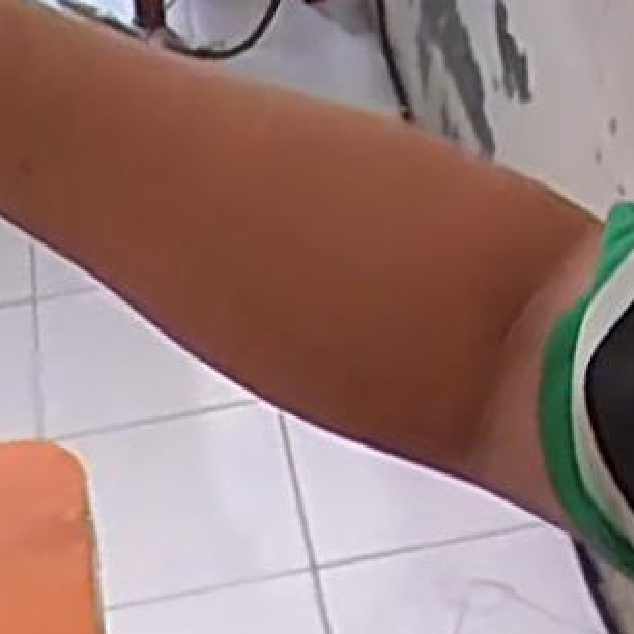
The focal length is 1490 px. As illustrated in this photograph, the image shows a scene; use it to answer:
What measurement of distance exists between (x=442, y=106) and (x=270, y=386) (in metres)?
1.619

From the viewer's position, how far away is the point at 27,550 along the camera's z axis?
23.76 inches

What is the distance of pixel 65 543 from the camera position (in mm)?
611

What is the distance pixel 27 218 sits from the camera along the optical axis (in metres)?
0.476

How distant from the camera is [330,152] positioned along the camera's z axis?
0.456 m

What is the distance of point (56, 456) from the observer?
25.60 inches

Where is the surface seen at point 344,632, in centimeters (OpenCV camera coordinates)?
(3.0, 33.5, 156.3)

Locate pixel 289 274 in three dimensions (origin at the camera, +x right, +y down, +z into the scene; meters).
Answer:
(-0.009, -0.013, 0.465)

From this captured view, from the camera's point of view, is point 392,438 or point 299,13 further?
point 299,13

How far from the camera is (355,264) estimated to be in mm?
457

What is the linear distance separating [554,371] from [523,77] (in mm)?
1250

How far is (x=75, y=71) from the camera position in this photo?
0.464 meters

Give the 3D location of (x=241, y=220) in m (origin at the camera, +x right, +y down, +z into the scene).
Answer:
(-0.023, -0.029, 0.465)

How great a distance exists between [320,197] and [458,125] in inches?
61.33

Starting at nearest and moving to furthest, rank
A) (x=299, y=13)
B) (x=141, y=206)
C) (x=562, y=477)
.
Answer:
(x=562, y=477)
(x=141, y=206)
(x=299, y=13)

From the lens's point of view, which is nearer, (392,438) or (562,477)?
(562,477)

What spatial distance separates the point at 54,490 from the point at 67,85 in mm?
226

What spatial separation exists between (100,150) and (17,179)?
0.092 feet

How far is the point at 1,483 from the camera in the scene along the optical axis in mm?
633

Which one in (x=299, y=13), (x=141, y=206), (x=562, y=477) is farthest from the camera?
(x=299, y=13)

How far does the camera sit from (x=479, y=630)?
1522 mm
